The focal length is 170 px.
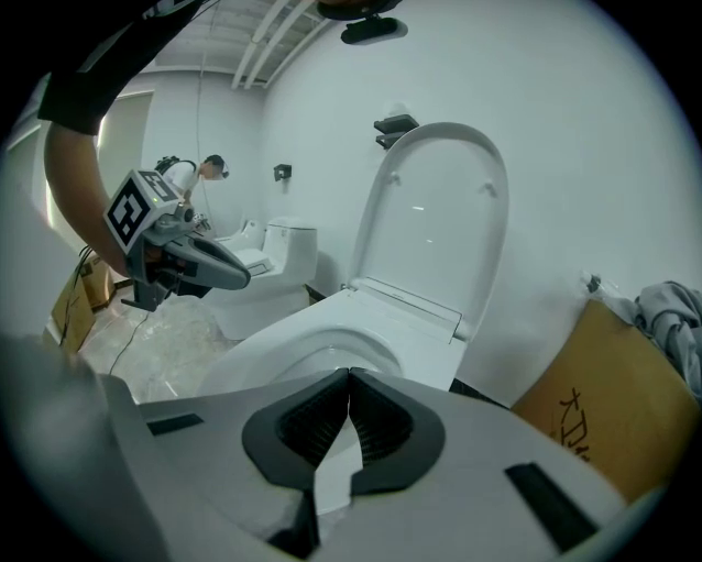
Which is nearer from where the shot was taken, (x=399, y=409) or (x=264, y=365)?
(x=399, y=409)

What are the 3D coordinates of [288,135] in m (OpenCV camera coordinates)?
(-0.598, -1.399, 1.246)

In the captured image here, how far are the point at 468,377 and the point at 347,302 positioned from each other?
2.173ft

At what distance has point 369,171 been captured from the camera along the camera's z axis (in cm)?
76.3

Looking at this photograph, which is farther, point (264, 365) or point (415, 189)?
point (415, 189)

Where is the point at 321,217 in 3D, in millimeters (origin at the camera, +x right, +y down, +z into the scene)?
(-206, -451, 1121)

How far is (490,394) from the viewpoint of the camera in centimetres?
51.7

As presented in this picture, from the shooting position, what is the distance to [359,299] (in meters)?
0.491

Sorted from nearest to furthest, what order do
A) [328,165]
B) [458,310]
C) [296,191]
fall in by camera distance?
1. [458,310]
2. [328,165]
3. [296,191]

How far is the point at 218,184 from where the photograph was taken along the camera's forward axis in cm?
172.4

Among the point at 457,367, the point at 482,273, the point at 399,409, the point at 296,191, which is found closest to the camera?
the point at 399,409

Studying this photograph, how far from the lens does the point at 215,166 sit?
1.595 metres

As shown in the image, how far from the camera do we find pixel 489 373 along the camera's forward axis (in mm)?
524

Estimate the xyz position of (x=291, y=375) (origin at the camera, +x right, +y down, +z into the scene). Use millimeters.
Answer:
(-145, 229, 358)

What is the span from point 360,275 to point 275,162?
1838 millimetres

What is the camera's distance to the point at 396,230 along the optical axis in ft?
1.546

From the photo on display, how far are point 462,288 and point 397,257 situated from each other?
198 mm

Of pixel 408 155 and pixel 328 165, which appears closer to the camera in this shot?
pixel 408 155

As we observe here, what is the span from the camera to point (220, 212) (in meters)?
1.871

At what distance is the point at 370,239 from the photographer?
527 mm

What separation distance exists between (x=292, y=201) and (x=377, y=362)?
1.478m

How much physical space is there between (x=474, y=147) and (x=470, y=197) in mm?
141

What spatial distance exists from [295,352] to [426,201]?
51.1cm
